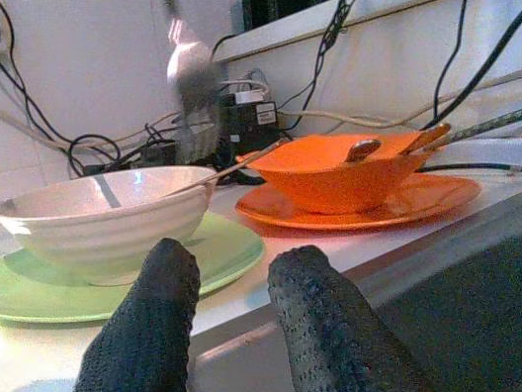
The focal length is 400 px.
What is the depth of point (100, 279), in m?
0.27
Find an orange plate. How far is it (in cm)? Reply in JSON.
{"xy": [426, 195], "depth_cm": 36.3}
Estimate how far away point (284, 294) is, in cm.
8.8
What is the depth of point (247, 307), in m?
0.24
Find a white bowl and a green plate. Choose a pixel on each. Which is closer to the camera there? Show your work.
White bowl: pixel (95, 226), depth ≈ 23.3 cm
Green plate: pixel (16, 287), depth ≈ 28.2 cm
Comparison: 23.3 < 28.2
Answer: white bowl
